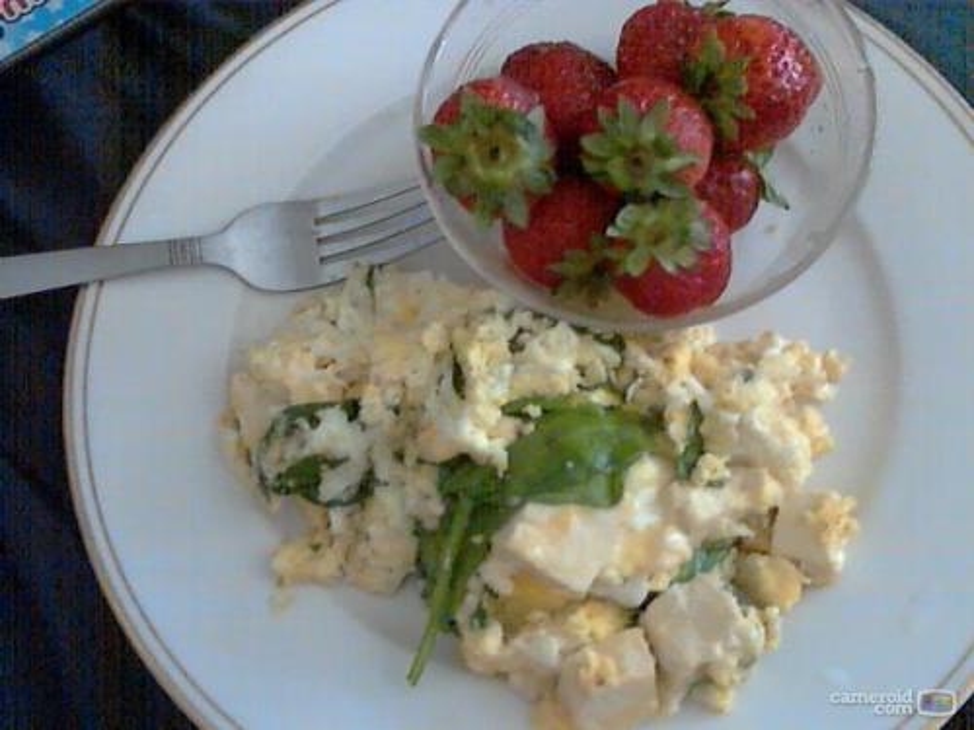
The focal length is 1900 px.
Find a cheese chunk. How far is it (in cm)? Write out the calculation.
Pixel: (702, 637)
Opposite edges: (663, 707), (727, 590)
Size in pixels = sqrt((727 - 663)^2 + (707 - 590)^2) = 133 px
True size: about 3.6 cm
Depth = focal length * true size / size in pixels = 1900 * 3.6 / 133 = 51.4 cm
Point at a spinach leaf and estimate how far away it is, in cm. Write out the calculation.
Pixel: (532, 475)
Opposite edges: (408, 676), (622, 409)
Size in pixels = sqrt((622 - 408)^2 + (676 - 409)^2) = 342 px
True size: about 9.2 cm
Depth = focal length * true size / size in pixels = 1900 * 9.2 / 342 = 51.1 cm
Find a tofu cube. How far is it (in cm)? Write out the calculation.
Pixel: (815, 532)
Opposite edges: (813, 583), (819, 493)
Size in pixels = sqrt((819 - 813)^2 + (583 - 493)^2) = 90 px
True size: about 2.4 cm
Depth = focal length * true size / size in pixels = 1900 * 2.4 / 90 = 50.7 cm
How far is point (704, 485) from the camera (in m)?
0.51
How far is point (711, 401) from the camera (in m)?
0.52
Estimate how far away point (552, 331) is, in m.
0.52
